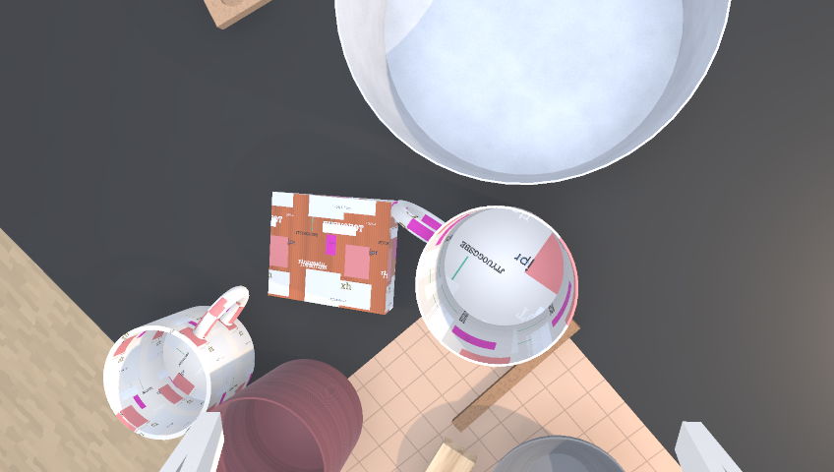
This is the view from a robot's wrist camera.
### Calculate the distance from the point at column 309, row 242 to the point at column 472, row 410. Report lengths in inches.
6.8

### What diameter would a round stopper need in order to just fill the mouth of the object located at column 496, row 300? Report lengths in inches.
3.7

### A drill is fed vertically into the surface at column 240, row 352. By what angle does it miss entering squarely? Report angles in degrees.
89

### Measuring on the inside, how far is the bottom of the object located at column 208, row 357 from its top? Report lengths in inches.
2.9

